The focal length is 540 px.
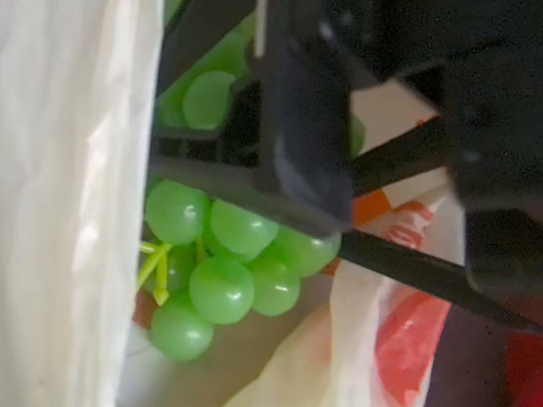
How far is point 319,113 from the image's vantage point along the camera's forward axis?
0.085 metres

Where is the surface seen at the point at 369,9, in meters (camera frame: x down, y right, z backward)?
(-0.027, 0.013, -0.088)

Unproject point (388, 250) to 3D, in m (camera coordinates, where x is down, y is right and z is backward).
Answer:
(0.011, 0.025, -0.152)

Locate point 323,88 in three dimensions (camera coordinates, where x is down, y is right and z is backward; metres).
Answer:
(-0.016, 0.006, -0.086)

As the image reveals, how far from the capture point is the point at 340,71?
3.43 inches

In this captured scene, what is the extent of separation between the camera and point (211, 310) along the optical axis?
0.144 meters

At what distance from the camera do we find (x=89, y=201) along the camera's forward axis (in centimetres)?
6.2

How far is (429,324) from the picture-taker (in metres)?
0.178

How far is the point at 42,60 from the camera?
0.063 m

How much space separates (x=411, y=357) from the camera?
0.557 feet

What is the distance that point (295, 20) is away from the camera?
0.260 ft

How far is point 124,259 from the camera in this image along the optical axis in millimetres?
66

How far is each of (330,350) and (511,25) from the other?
99mm
